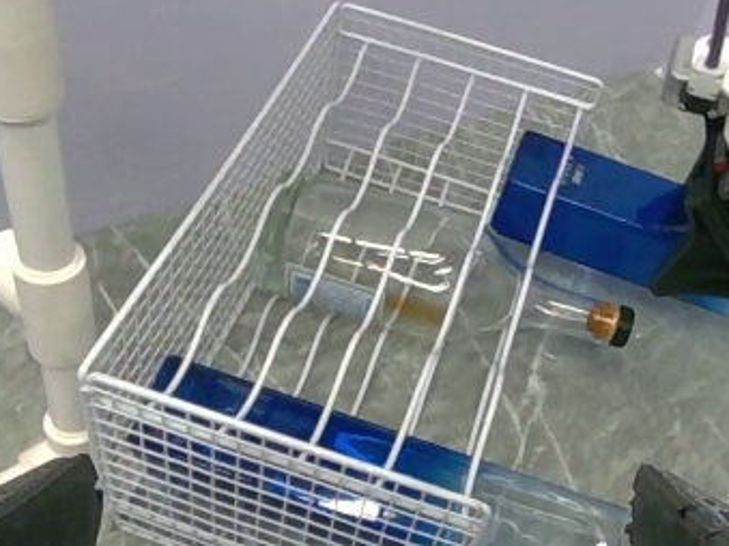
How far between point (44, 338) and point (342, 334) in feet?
0.79

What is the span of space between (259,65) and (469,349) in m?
0.26

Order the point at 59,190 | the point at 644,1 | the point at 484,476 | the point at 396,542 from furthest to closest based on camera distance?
the point at 644,1 → the point at 484,476 → the point at 396,542 → the point at 59,190

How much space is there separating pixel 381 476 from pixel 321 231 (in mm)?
214

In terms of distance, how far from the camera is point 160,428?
1.465ft

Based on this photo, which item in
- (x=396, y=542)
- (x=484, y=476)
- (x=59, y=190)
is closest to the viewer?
(x=59, y=190)

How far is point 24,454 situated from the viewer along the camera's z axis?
1.763 feet

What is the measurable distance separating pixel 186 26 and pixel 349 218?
0.18 meters

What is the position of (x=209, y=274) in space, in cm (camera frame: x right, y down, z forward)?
(-9.0, 0.2, 55.1)

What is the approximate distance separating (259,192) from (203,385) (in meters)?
0.15

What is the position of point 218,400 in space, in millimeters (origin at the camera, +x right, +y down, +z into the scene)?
(-78, 70, 499)

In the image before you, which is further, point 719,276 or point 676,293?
point 676,293

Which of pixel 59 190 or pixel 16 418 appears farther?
pixel 16 418

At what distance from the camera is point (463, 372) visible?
2.129 ft

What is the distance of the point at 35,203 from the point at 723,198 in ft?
1.36

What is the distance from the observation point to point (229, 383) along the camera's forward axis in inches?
20.07

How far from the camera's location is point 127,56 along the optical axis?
2.113 feet

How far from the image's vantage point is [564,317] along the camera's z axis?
0.66 m

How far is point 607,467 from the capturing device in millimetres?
608

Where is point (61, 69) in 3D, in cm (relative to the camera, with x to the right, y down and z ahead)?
(-11.8, -7.9, 37.9)

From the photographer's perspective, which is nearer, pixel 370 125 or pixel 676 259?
pixel 676 259

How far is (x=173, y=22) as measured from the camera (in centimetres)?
64.7

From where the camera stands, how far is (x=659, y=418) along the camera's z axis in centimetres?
64.3
